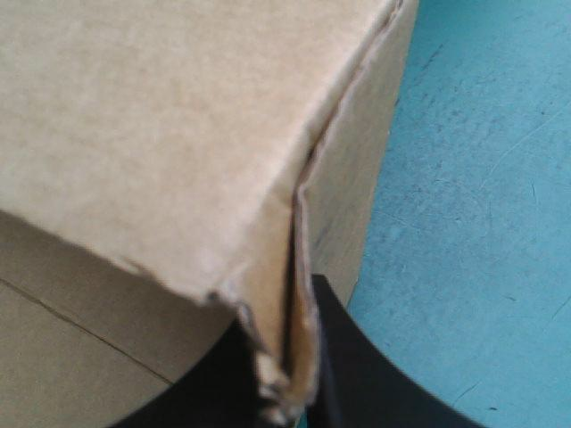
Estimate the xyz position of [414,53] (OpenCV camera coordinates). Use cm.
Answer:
(9.0, -9.7, 30.8)

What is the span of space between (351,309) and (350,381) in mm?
177

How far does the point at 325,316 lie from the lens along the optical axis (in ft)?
0.307

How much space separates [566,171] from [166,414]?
0.273 metres

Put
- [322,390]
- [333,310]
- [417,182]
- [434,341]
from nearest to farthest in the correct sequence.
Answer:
[322,390], [333,310], [434,341], [417,182]

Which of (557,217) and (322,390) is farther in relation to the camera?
(557,217)

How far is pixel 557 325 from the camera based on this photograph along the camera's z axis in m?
0.229

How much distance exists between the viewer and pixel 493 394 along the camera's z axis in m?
0.220

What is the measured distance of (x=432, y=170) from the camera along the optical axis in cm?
27.1

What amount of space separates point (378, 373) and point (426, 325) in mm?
177

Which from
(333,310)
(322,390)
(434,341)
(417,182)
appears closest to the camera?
(322,390)

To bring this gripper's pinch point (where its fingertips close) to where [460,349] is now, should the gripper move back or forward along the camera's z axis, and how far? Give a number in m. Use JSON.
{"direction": "forward", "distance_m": 0.107}

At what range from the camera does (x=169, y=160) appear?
0.082 m

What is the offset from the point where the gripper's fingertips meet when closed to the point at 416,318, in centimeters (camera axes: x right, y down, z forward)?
(6.9, 3.5, 11.6)

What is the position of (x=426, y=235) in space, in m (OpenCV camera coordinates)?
(0.082, 0.025, 0.255)

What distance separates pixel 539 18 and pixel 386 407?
329 mm

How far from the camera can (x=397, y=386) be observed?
7.0 centimetres

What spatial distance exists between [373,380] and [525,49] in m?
0.298

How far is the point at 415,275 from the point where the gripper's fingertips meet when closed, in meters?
0.145

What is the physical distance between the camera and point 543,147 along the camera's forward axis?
10.59 inches

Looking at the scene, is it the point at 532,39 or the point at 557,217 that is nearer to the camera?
the point at 557,217

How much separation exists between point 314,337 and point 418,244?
181 mm

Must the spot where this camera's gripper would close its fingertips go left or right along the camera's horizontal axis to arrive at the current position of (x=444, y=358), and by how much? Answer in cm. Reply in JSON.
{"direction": "right", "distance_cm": 8.1}

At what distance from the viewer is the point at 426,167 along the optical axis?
27.3 centimetres

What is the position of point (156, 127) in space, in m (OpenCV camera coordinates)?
(-0.025, -0.013, 0.086)

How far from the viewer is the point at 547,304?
23.4 cm
